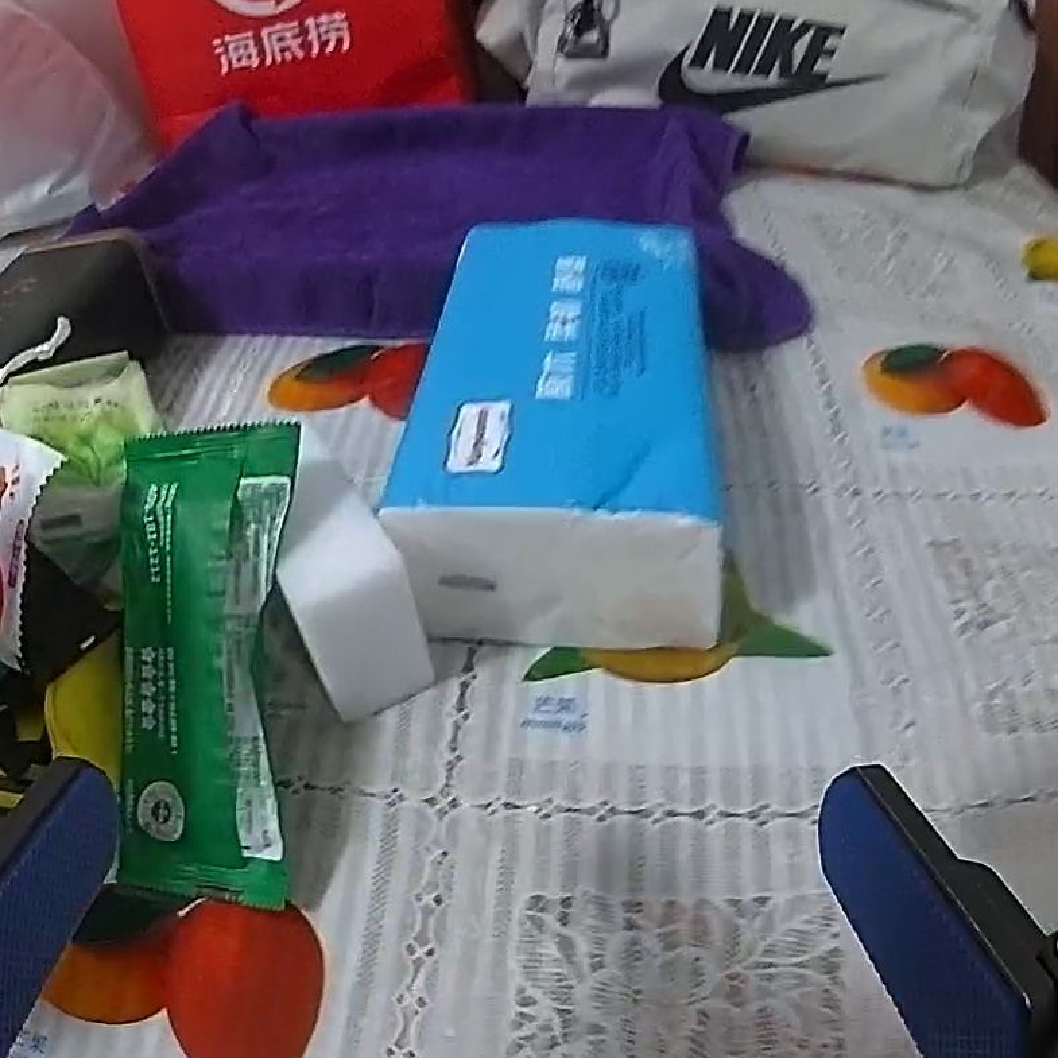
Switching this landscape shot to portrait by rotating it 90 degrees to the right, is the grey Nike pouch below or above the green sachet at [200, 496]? below
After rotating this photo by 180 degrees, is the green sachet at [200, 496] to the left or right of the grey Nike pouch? right
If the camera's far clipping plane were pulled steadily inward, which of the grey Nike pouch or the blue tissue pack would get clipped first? the grey Nike pouch
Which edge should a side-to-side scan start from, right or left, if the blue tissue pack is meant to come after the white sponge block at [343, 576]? left
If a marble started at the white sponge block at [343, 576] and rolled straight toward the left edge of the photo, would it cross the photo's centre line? no
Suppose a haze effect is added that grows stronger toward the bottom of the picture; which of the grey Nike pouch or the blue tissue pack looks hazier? the blue tissue pack
